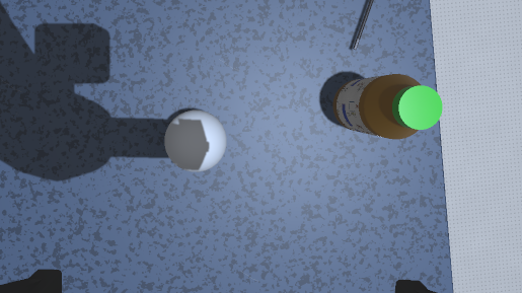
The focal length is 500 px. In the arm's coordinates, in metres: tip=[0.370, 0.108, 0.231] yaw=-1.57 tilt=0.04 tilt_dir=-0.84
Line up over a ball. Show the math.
Ball: pixel (196, 141)
Spot straight below the gripper: (221, 155)
Error right in the image ≈ -0.022 m
Error up in the image ≈ 0.013 m
Image right, in the arm's axes = (cos(yaw), sin(yaw)) = (cos(-1.57), sin(-1.57)) = (0.001, -1.000)
Image up, in the arm's axes = (-sin(yaw), cos(yaw)) = (1.000, 0.001)
Move = error right × image right + error up × image up = -0.022 × (0.001, -1.000) + 0.013 × (1.000, 0.001) = (0.013, 0.022) m
Goal = tip + move = (0.370, 0.108) + (0.013, 0.022) = (0.383, 0.130) m
Distance to move = √(0.013² + 0.022²) = 0.026 m
Lined up to begin with (within 0.02 m)? 0.026 ≥ 0.02, so no
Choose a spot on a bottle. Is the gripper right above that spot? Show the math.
Bottle: pixel (387, 105)
Spot straight below the gripper: (221, 155)
Error right in the image ≈ 0.118 m
Error up in the image ≈ 0.048 m
Image right, in the arm's axes = (cos(yaw), sin(yaw)) = (cos(-1.57), sin(-1.57)) = (0.001, -1.000)
Image up, in the arm's axes = (-sin(yaw), cos(yaw)) = (1.000, 0.001)
Move = error right × image right + error up × image up = 0.118 × (0.001, -1.000) + 0.048 × (1.000, 0.001) = (0.048, -0.118) m
Goal = tip + move = (0.370, 0.108) + (0.048, -0.118) = (0.418, -0.010) m
Distance to move = √(0.048² + (-0.118)²) = 0.127 m
Lined up (within 0.02 m)? 0.127 ≥ 0.02, so no
